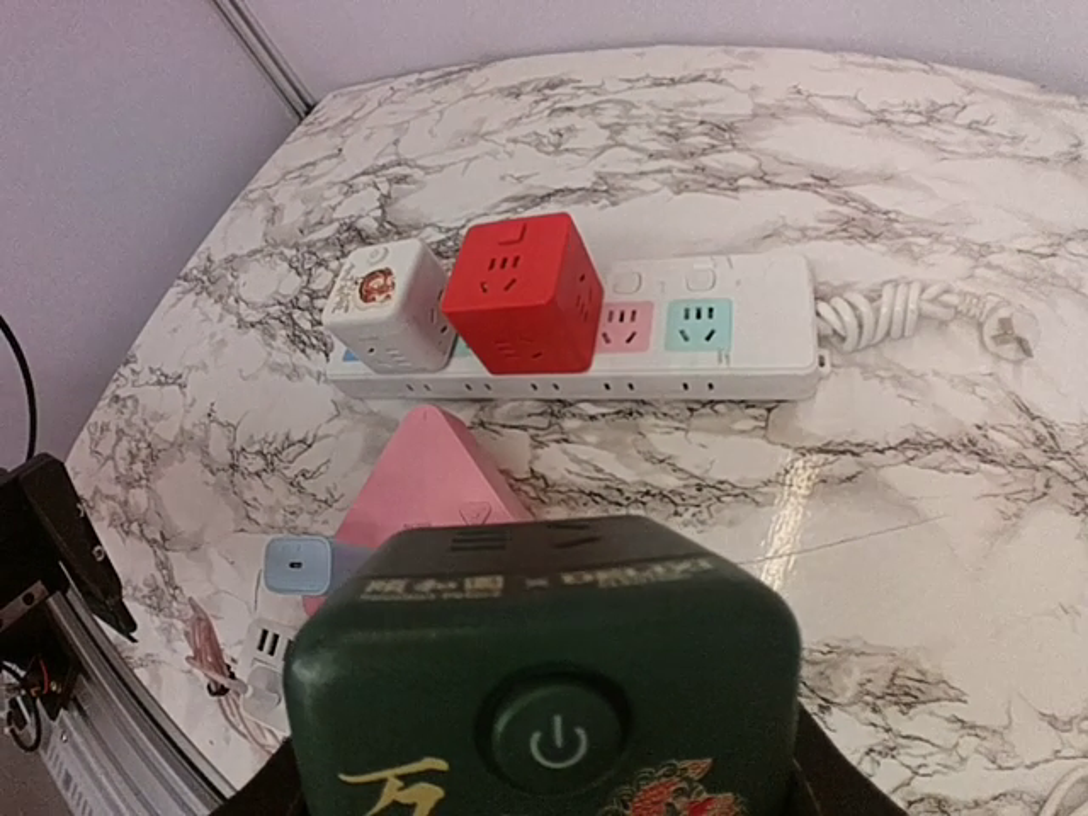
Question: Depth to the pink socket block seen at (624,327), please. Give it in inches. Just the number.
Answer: 12.1

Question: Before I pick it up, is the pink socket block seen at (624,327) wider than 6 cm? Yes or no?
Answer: No.

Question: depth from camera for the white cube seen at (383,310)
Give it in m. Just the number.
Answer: 0.294

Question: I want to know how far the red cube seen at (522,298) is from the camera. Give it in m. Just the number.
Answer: 0.261

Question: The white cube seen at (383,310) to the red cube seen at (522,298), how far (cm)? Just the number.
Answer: 8.0

